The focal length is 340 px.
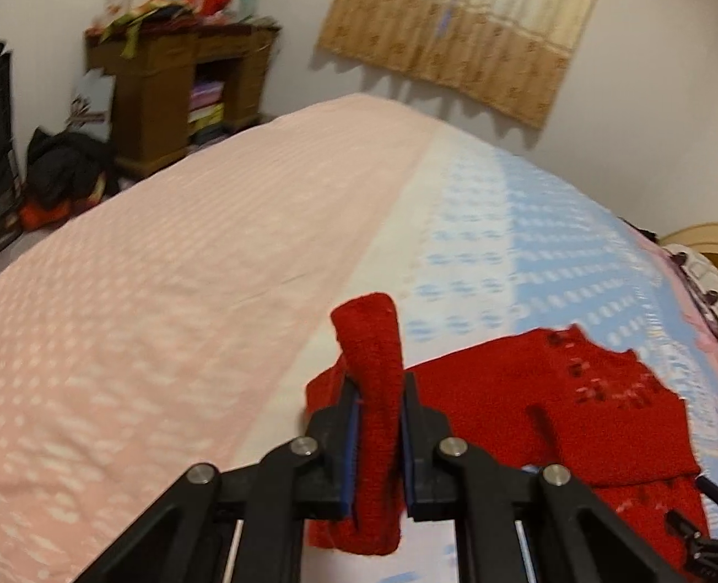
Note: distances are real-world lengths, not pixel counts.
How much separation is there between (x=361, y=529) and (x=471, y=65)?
6.394 ft

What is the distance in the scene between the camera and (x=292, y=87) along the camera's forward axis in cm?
179.0

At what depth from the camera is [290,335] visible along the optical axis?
265mm

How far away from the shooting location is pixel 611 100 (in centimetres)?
127.1

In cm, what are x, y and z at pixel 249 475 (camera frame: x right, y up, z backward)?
(-2.7, -4.3, -6.8)

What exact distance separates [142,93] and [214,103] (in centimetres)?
59.6

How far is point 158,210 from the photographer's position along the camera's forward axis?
1.058 ft

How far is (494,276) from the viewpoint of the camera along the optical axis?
0.420 metres

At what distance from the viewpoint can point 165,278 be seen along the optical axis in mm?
260

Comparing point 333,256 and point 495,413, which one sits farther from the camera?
point 333,256

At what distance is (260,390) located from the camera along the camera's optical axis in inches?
8.71

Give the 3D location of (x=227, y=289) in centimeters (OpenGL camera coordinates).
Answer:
(-11.3, 0.2, -27.6)

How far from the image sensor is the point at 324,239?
0.369 metres

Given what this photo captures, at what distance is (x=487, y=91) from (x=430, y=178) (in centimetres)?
136.1

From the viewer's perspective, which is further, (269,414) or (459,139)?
(459,139)

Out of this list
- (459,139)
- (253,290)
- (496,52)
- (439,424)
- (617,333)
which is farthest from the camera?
(496,52)

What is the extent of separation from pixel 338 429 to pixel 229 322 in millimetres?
198

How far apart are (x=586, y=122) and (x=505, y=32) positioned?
689 millimetres

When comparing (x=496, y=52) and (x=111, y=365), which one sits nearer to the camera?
(x=111, y=365)

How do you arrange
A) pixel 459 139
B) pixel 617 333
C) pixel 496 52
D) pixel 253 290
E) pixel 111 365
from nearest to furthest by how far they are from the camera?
pixel 111 365 < pixel 253 290 < pixel 617 333 < pixel 459 139 < pixel 496 52

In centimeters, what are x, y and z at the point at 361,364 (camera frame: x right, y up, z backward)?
(0.1, -2.4, -10.8)

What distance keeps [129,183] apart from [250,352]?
1.449 m

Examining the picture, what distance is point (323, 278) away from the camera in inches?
12.75
